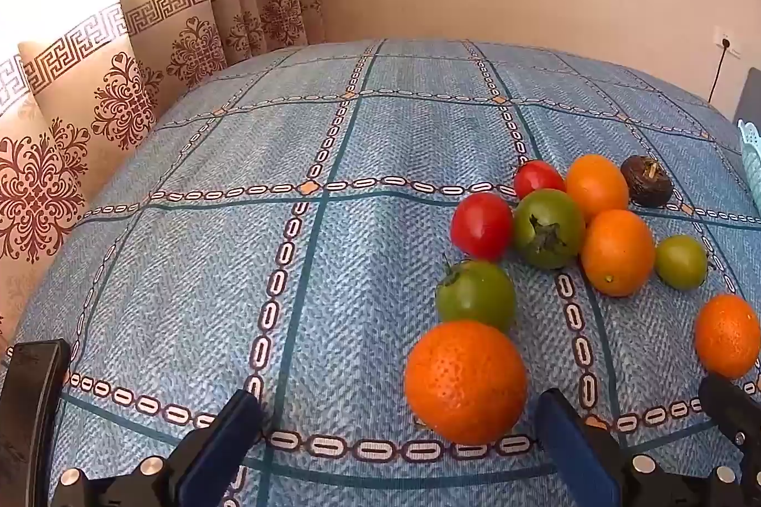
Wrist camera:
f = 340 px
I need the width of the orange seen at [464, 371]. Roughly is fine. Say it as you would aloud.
thirty-three millimetres
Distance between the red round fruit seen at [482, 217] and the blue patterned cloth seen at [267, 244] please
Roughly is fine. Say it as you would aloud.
ninety-nine millimetres
